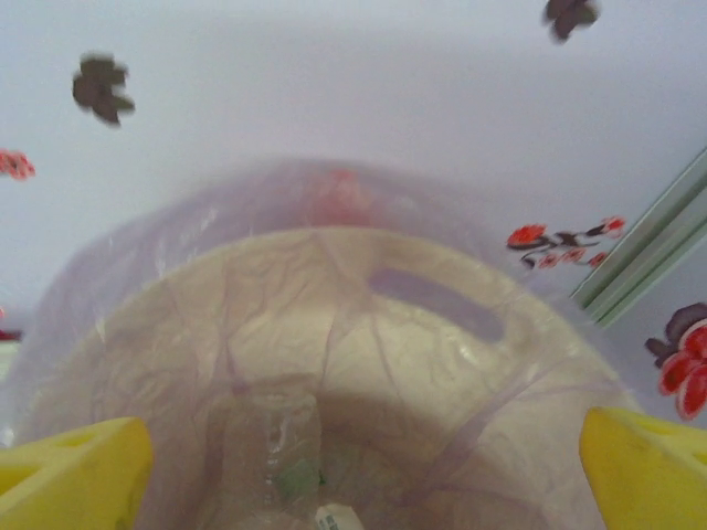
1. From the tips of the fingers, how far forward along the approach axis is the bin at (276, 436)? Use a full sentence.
In the gripper's forward direction, the gap from the tips to the bin at (276, 436) measures 193 millimeters.
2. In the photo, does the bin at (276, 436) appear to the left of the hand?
Yes.
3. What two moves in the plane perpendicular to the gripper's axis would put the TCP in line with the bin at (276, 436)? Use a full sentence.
In the tool frame, pointing the fingers straight at the bin at (276, 436) calls for a shift of 68 millimeters to the left and 205 millimeters down.
